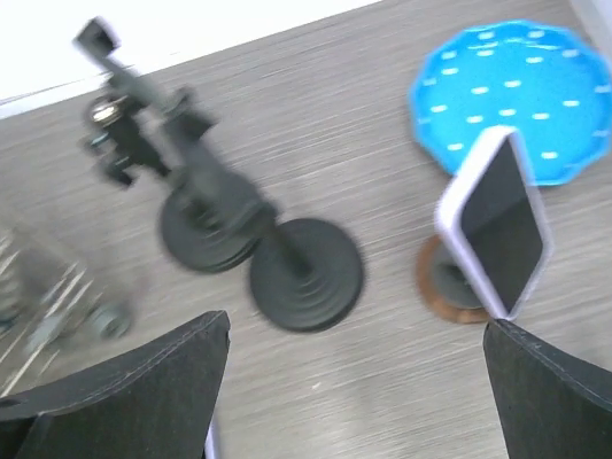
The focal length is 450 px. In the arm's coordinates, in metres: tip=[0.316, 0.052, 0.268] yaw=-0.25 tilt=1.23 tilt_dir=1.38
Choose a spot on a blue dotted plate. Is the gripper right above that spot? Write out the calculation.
Blue dotted plate: at (525, 75)
Going straight down, the gripper lands at: (402, 396)
Error right in the picture ≈ 0.134 m
Error up in the picture ≈ 0.316 m
Picture right, in the arm's axes = (cos(yaw), sin(yaw)) = (cos(-0.25), sin(-0.25)) = (0.969, -0.247)
Picture up, in the arm's axes = (-sin(yaw), cos(yaw)) = (0.247, 0.969)
Move = error right * picture right + error up * picture up = 0.134 * (0.969, -0.247) + 0.316 * (0.247, 0.969) = (0.208, 0.273) m
Goal = tip + move = (0.316, 0.052) + (0.208, 0.273) = (0.524, 0.325) m
Length of the move = sqrt(0.208^2 + 0.273^2) = 0.343 m
Lined up (within 0.02 m)? 0.343 >= 0.02, so no
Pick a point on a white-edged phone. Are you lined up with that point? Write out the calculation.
White-edged phone: at (492, 226)
Going straight down, the gripper lands at: (402, 396)
Error right in the picture ≈ 0.067 m
Error up in the picture ≈ 0.090 m
Picture right, in the arm's axes = (cos(yaw), sin(yaw)) = (cos(-0.25), sin(-0.25)) = (0.969, -0.247)
Picture up, in the arm's axes = (-sin(yaw), cos(yaw)) = (0.247, 0.969)
Move = error right * picture right + error up * picture up = 0.067 * (0.969, -0.247) + 0.090 * (0.247, 0.969) = (0.087, 0.071) m
Goal = tip + move = (0.316, 0.052) + (0.087, 0.071) = (0.403, 0.123) m
Length of the move = sqrt(0.087^2 + 0.071^2) = 0.112 m
Lined up (within 0.02 m)? 0.112 >= 0.02, so no
